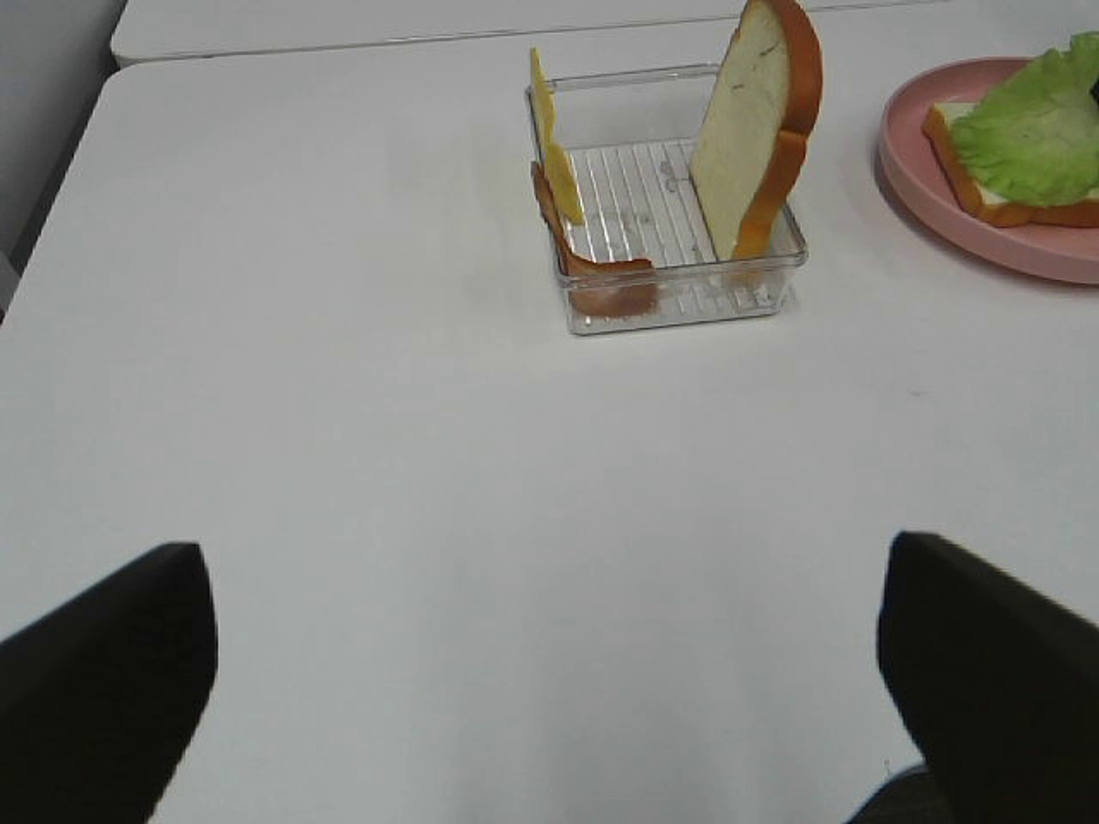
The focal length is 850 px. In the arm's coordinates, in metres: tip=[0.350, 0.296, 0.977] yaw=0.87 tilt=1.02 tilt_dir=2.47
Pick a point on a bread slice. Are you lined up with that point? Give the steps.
Bread slice: pixel (765, 102)
Where the gripper would land if lowered vertically: below the image
Error right in the image ≈ 0.111 m
Error up in the image ≈ 0.335 m
Image right, in the arm's axes = (cos(yaw), sin(yaw)) = (cos(0.87), sin(0.87)) = (0.645, 0.764)
Image up, in the arm's axes = (-sin(yaw), cos(yaw)) = (-0.764, 0.645)
Move = error right * image right + error up * image up = 0.111 * (0.645, 0.764) + 0.335 * (-0.764, 0.645) = (-0.184, 0.301) m
Target = tip + move = (0.350, 0.296) + (-0.184, 0.301) = (0.166, 0.597) m
Distance to move = sqrt((-0.184)^2 + 0.301^2) = 0.353 m
Lined up (within 0.02 m)? 0.353 >= 0.02, so no
